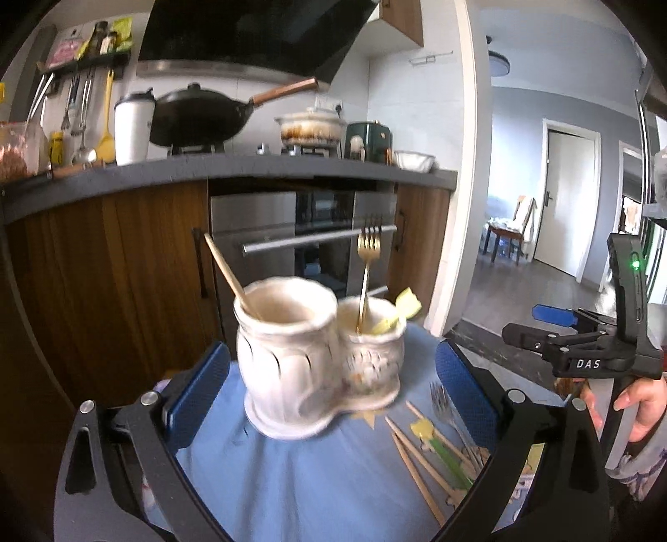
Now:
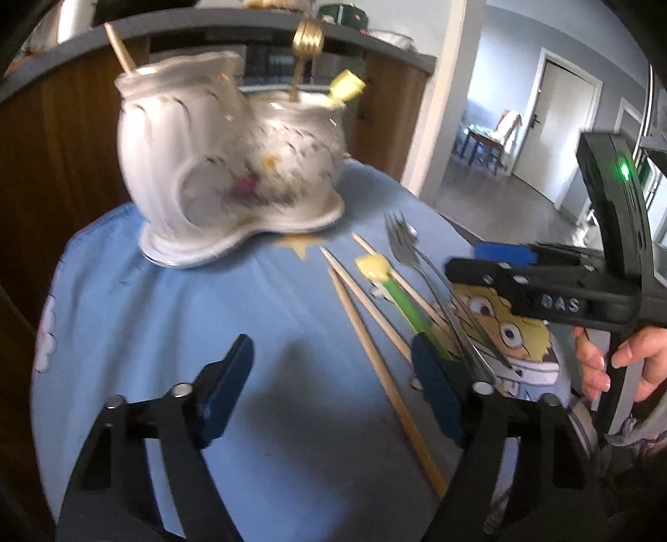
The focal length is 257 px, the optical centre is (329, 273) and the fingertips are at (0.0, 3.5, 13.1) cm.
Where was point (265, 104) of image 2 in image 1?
[355, 339]
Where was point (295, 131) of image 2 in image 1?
[376, 355]
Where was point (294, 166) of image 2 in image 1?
[373, 377]
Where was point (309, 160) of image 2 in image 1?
[383, 373]
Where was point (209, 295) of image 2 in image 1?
[311, 458]
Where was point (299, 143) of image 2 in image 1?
[378, 363]
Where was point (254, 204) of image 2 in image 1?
[342, 396]
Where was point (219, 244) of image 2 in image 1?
[317, 424]
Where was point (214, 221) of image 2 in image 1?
[315, 411]
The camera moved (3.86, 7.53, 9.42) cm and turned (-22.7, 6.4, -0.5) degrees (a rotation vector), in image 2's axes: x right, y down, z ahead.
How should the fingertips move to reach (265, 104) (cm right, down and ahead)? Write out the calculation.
Same point in image 1: (355, 339)
Lens distortion: too large to triangulate
Depth by eye ~ 13.7 cm
Right of the camera ~ -4.2 cm
Down from the camera ~ -11.0 cm
Offset = (right, down, depth) - fingertips = (-4.2, -11.0, 13.7) - (0.0, 3.5, 13.1) = (-4.2, -14.5, 0.6) cm
If I closed now, would that point be between the fingertips? no
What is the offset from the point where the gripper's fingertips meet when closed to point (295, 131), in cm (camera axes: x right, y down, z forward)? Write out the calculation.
Same point in image 1: (376, 355)
Lens distortion: too large to triangulate
Depth by eye ~ 14.9 cm
Right of the camera ~ -2.2 cm
Down from the camera ~ -9.3 cm
Offset = (right, down, depth) - fingertips = (-2.2, -9.3, 14.9) - (0.0, 3.5, 13.1) = (-2.2, -12.8, 1.8) cm
If I closed now, would that point be between the fingertips? no
